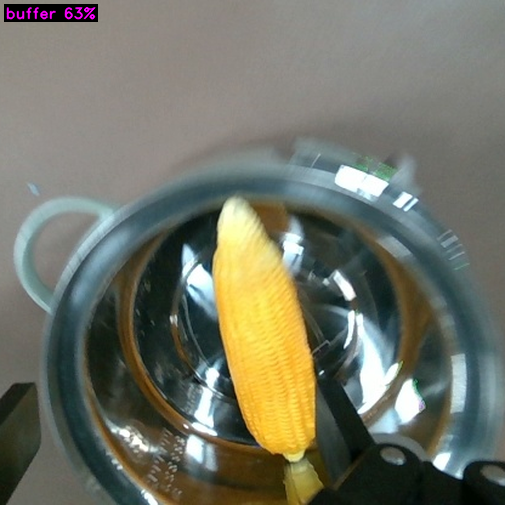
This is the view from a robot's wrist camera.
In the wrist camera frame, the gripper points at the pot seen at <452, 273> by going up.
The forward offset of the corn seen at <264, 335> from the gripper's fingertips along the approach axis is 81 millimetres.
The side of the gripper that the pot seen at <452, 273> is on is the right.
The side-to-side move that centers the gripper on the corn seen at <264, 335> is 39 millimetres right.
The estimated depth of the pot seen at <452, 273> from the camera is 225 millimetres.
